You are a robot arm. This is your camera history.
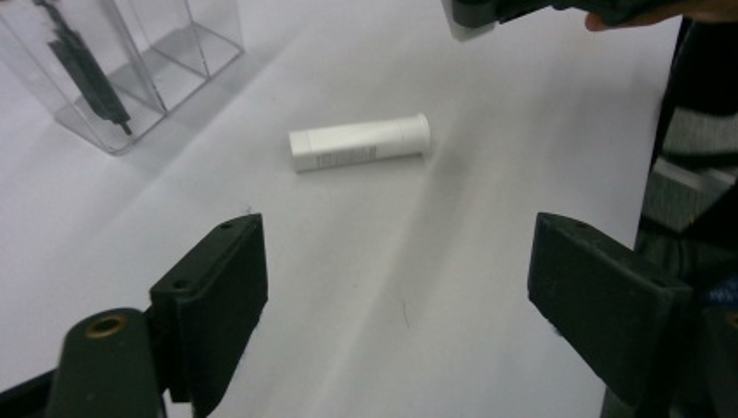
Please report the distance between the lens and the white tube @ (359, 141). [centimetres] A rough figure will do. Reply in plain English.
Depth: 24 cm.
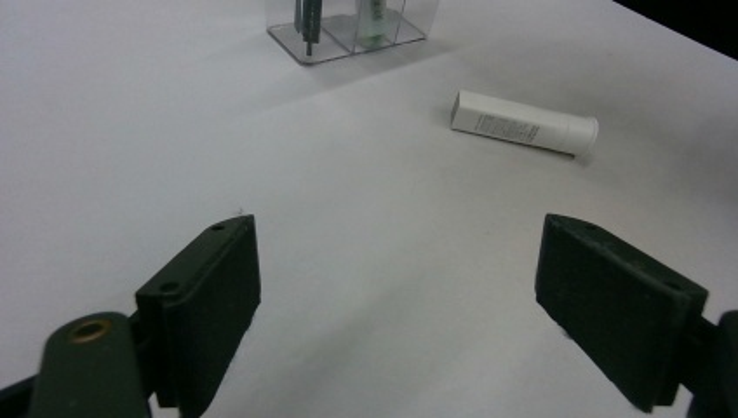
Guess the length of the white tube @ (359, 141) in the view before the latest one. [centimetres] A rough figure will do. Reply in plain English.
around 9 cm
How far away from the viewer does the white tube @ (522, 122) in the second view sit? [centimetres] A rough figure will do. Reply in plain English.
Close to 24 cm.
